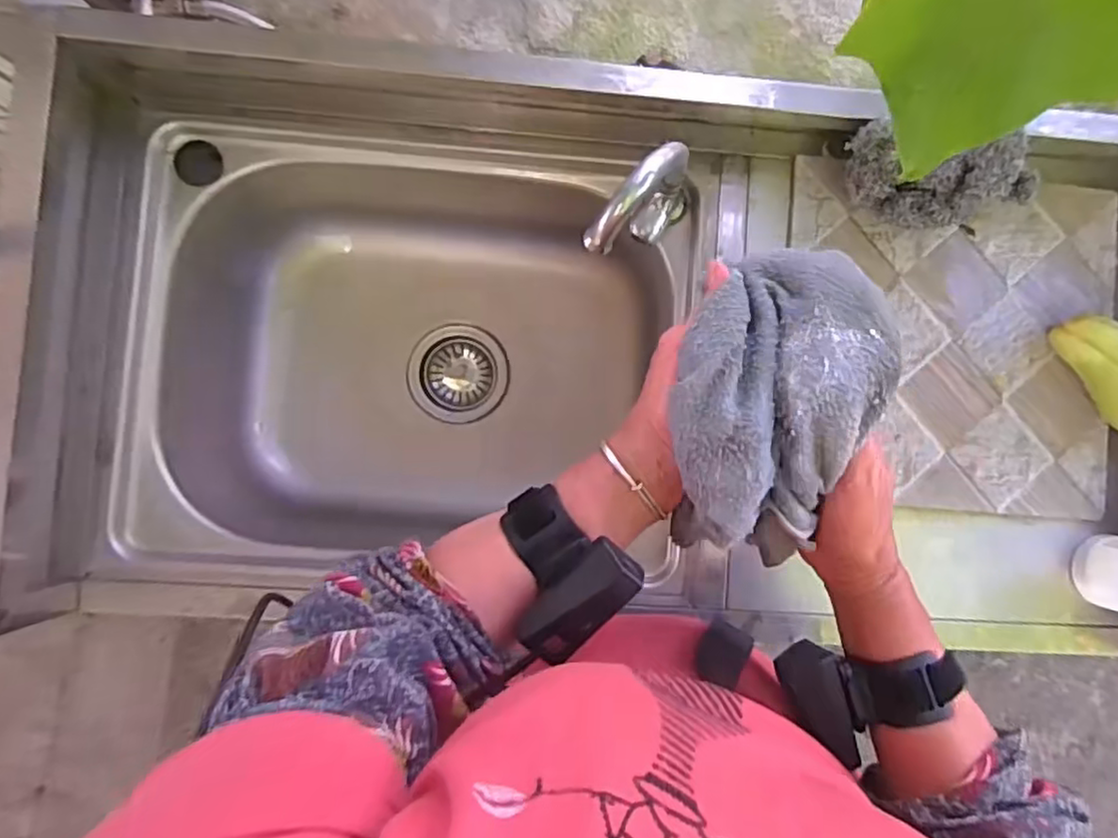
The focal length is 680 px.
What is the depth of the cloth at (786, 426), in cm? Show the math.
Edge pixels: (776, 250), (776, 566)
Real size ≈ 17.1 cm
Size in the image = 566 - 250 = 316 px
Distance = focal length * real size / size in the image = 680 * 17.1 / 316 = 36.8 cm
